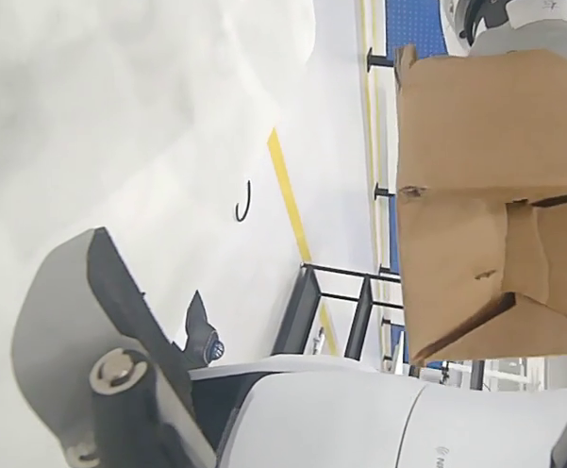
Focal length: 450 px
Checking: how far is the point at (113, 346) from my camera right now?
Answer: That's 8.7 centimetres.
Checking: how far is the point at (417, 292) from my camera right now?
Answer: That's 14.7 centimetres.
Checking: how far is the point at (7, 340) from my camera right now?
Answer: That's 24.7 centimetres.
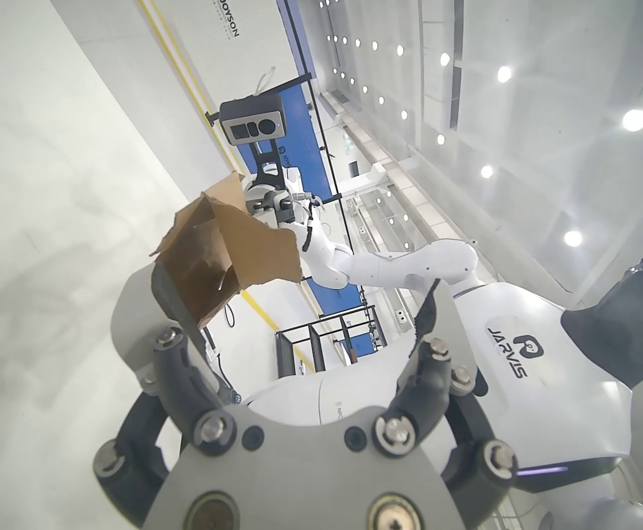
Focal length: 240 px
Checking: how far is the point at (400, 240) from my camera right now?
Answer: That's 612.1 centimetres.
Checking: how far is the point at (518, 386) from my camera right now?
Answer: That's 27.9 centimetres.
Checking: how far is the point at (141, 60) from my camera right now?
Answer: That's 163.5 centimetres.
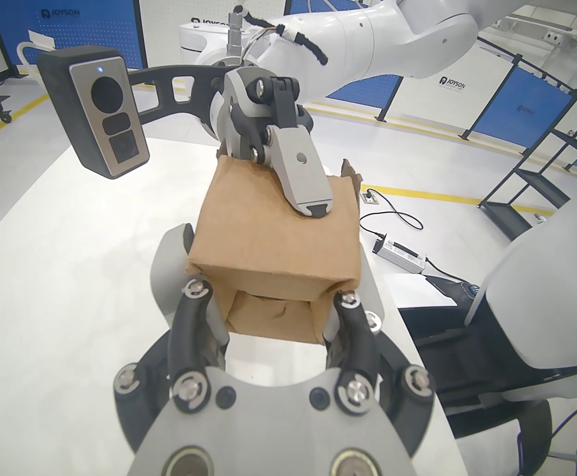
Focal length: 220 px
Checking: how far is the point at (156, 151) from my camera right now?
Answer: That's 46.3 centimetres.
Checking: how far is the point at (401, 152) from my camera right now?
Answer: That's 243.8 centimetres.
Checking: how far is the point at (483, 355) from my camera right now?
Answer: That's 56.0 centimetres.
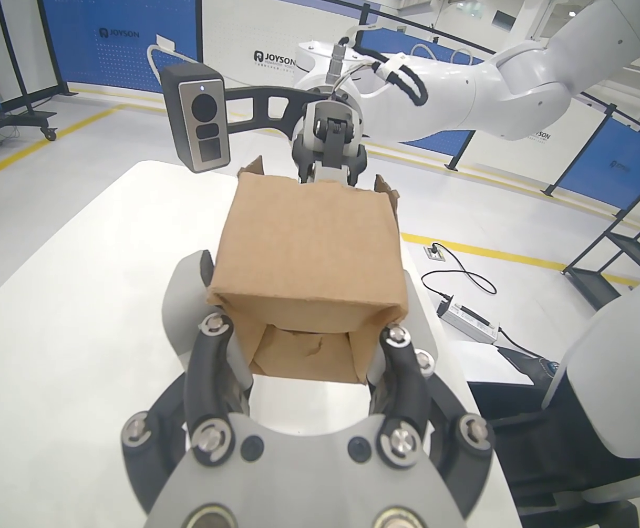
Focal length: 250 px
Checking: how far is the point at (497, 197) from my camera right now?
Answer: That's 276.3 centimetres.
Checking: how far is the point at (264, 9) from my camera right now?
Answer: That's 209.7 centimetres.
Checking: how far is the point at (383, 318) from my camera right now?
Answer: That's 9.8 centimetres.
